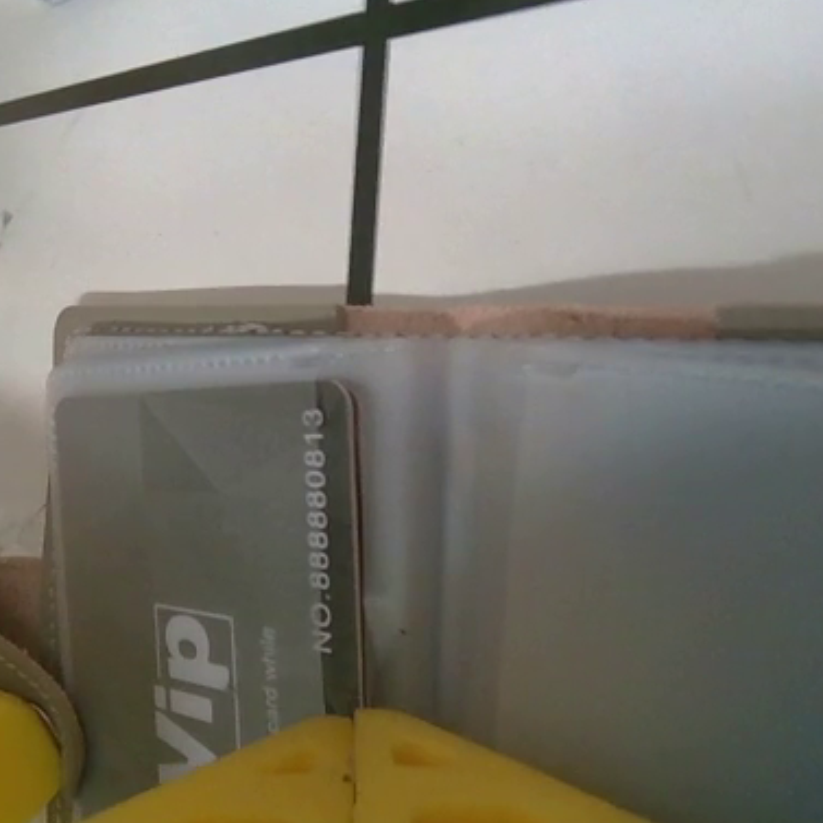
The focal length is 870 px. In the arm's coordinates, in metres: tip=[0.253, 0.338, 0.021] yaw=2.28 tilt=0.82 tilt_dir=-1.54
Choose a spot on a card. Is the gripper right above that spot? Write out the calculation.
Card: pixel (195, 503)
Going straight down, the gripper lands at: (407, 738)
Offset right in the image ≈ -0.022 m
Offset up in the image ≈ 0.028 m
Image right, in the arm's axes = (cos(yaw), sin(yaw)) = (cos(2.28), sin(2.28)) = (-0.651, 0.759)
Image up, in the arm's axes = (-sin(yaw), cos(yaw)) = (-0.759, -0.651)
Move = offset right × image right + offset up × image up = -0.022 × (-0.651, 0.759) + 0.028 × (-0.759, -0.651) = (-0.007, -0.035) m
Goal = tip + move = (0.253, 0.338) + (-0.007, -0.035) = (0.246, 0.303) m
Length of the move = √((-0.007)² + (-0.035)²) = 0.036 m
Lined up (within 0.02 m)? 0.036 ≥ 0.02, so no
